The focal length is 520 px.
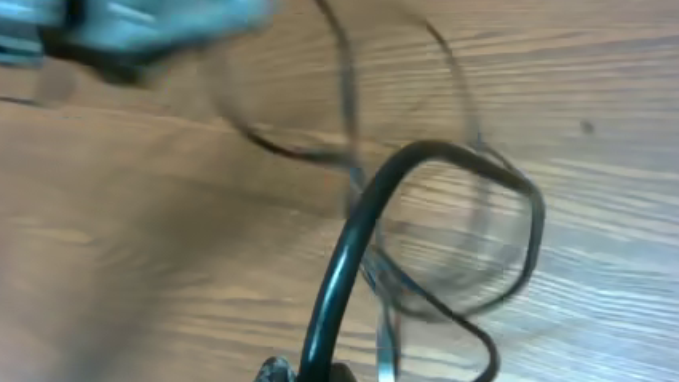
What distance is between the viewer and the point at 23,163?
0.699 meters

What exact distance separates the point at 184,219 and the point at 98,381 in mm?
177

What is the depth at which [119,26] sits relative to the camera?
252mm

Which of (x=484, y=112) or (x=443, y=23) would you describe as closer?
(x=484, y=112)

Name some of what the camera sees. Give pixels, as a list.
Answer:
- cable [365,224]

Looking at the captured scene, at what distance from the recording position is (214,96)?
590 millimetres

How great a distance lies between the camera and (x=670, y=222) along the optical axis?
35.1cm

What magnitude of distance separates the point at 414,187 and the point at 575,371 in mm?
180

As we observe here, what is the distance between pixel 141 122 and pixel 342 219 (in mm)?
320

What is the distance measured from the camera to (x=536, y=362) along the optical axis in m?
0.349

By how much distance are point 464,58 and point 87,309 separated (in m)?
0.456

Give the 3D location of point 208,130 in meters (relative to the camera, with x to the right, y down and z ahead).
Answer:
(-0.146, -0.067, 0.570)

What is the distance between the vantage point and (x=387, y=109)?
484mm

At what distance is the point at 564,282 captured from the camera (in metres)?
0.362

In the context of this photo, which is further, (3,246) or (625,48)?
(3,246)

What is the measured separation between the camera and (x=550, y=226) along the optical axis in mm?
382

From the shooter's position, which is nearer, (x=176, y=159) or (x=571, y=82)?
(x=571, y=82)

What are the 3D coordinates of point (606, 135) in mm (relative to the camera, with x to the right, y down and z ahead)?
(198, -42, 393)
